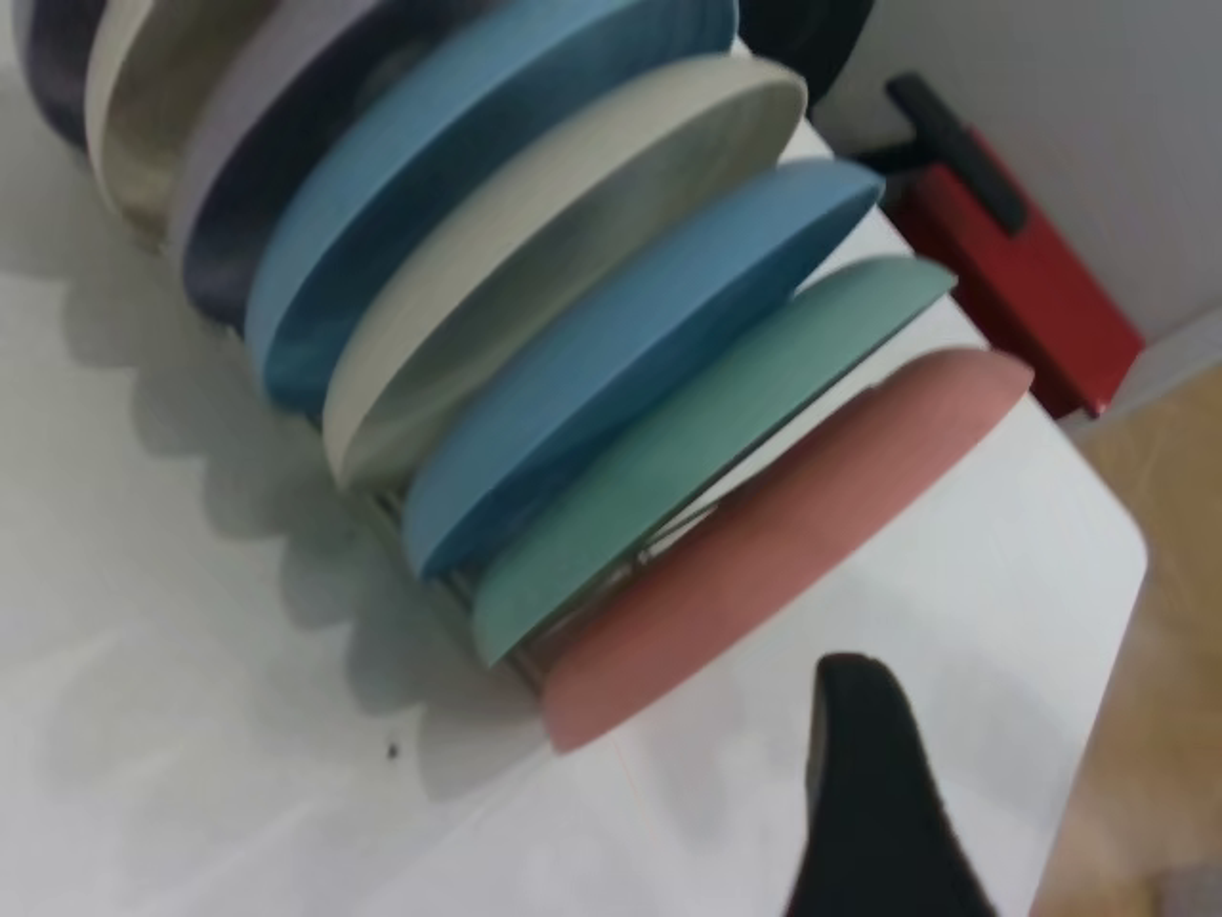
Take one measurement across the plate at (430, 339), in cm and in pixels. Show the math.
Physical size ~ 15.4 cm
Edge pixels: (325, 432), (760, 62)
Size in the image = sqrt((760 - 325)**2 + (432 - 62)**2) = 571 px
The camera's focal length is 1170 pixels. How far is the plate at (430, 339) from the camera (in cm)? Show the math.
Depth = focal length * physical size / size in the image = 1170 * 15.4 / 571 = 31.6 cm
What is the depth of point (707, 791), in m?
0.445
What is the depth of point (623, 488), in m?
0.299
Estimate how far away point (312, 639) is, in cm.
37.6
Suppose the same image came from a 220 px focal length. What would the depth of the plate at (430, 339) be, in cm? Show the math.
Depth = focal length * physical size / size in the image = 220 * 15.4 / 571 = 5.9 cm
